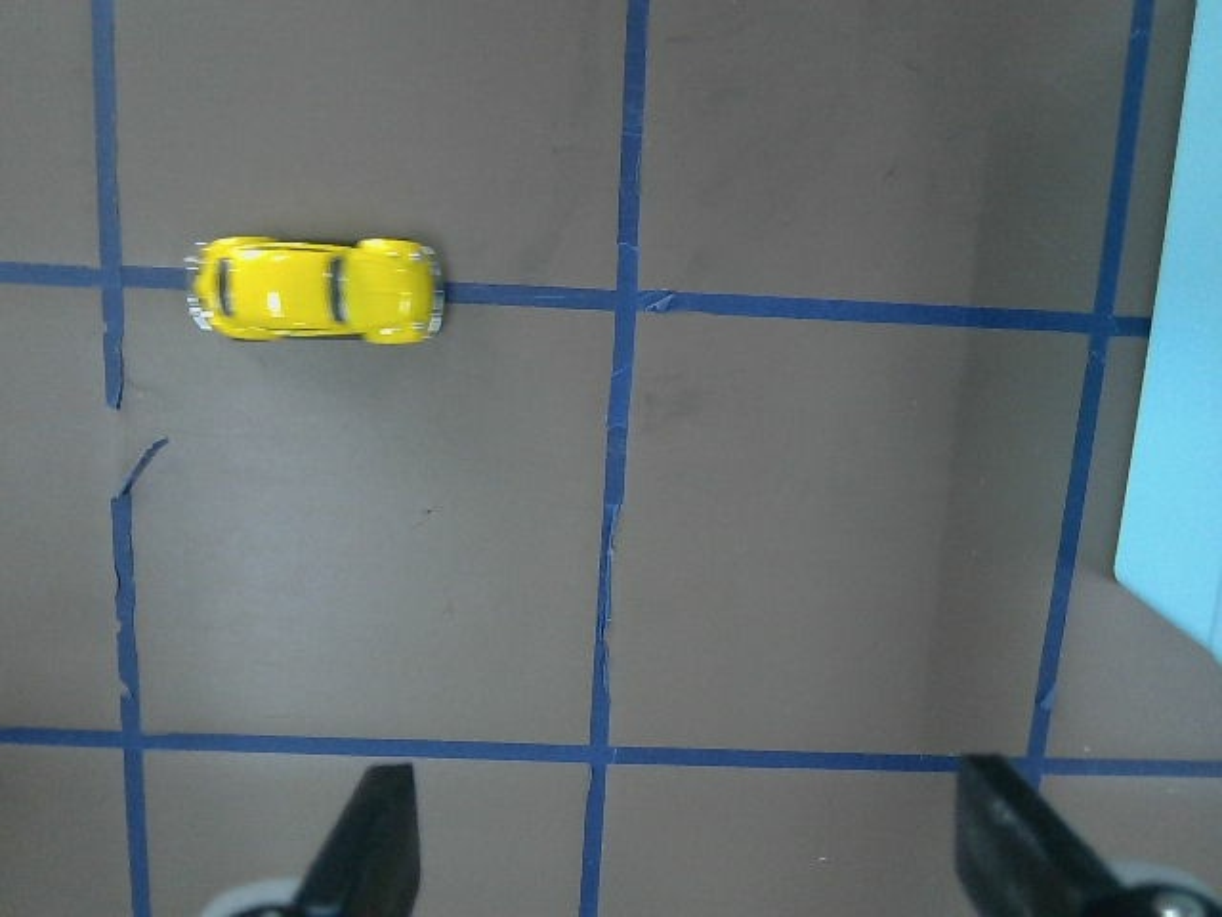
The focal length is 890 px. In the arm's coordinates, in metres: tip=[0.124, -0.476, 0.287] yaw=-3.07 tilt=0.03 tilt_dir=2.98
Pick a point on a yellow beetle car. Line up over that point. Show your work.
Yellow beetle car: at (260, 287)
Where the gripper would land: (620, 504)
Error right in the picture ~ -0.162 m
Error up in the picture ~ 0.109 m
Picture right, in the arm's axes = (cos(yaw), sin(yaw)) = (cos(-3.07), sin(-3.07)) = (-0.997, -0.072)
Picture up, in the arm's axes = (-sin(yaw), cos(yaw)) = (0.072, -0.997)
Move = error right * picture right + error up * picture up = -0.162 * (-0.997, -0.072) + 0.109 * (0.072, -0.997) = (0.169, -0.097) m
Goal = tip + move = (0.124, -0.476) + (0.169, -0.097) = (0.293, -0.573) m
Length of the move = sqrt(0.169**2 + (-0.097)**2) = 0.195 m
Lined up before moving (within 0.02 m)? 0.195 >= 0.02, so no
